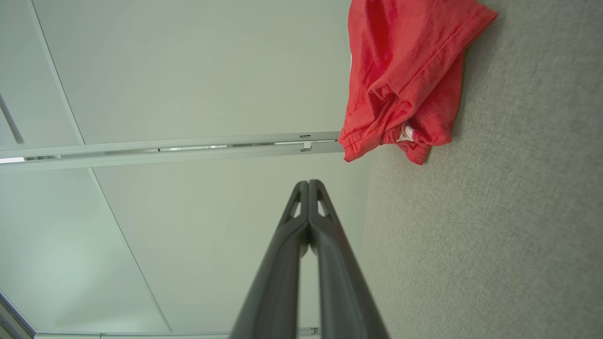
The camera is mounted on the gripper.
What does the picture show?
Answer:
A robot gripper points towards a crumpled red cloth on a grey surface, with pale panels alongside.
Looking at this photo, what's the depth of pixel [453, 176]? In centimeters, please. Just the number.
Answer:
17.8
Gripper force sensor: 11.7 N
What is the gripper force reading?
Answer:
11.7 N
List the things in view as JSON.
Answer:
["gripper", "red cloth", "grey surface", "pale panels"]
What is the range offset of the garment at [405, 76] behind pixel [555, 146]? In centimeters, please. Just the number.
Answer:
6.1
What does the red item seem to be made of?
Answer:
Fabric
